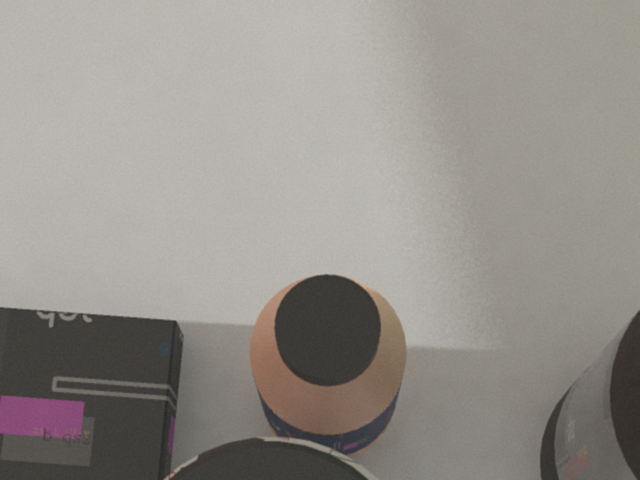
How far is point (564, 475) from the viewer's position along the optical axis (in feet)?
1.701

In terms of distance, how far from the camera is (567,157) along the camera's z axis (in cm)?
60.0

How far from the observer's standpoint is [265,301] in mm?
587

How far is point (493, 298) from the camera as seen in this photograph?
587 mm

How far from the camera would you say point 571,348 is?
58.2 cm

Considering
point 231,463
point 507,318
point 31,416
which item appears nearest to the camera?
point 231,463

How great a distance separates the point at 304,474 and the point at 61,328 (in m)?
0.156

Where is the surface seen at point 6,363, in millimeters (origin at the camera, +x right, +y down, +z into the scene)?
(-106, 42, 552)

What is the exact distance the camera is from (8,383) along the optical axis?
55.0 centimetres

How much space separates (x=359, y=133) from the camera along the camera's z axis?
1.977ft

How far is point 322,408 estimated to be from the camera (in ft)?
1.571

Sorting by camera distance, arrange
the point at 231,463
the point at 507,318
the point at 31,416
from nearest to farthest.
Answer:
the point at 231,463 < the point at 31,416 < the point at 507,318

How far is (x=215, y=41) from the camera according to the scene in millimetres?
612

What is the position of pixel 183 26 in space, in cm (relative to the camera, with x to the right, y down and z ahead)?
(-5.1, -8.0, 61.3)

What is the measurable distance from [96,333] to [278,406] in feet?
0.308

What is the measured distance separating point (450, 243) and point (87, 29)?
15.9 cm

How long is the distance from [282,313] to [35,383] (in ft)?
0.423

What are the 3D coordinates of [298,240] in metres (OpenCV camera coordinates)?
(-0.008, 0.000, 0.593)

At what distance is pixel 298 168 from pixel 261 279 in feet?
0.144

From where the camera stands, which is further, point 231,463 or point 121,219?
point 121,219

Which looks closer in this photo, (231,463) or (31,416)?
(231,463)

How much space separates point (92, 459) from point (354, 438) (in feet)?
0.297
